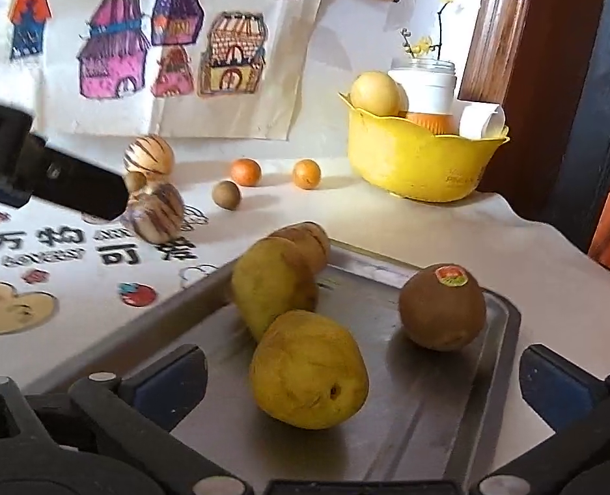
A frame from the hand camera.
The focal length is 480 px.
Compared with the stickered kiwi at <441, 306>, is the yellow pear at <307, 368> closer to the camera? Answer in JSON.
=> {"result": true}
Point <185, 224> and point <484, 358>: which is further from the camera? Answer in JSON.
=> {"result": "point <185, 224>"}
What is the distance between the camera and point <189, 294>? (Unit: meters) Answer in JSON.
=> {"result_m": 0.302}
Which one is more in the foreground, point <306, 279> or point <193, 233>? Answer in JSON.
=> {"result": "point <306, 279>"}
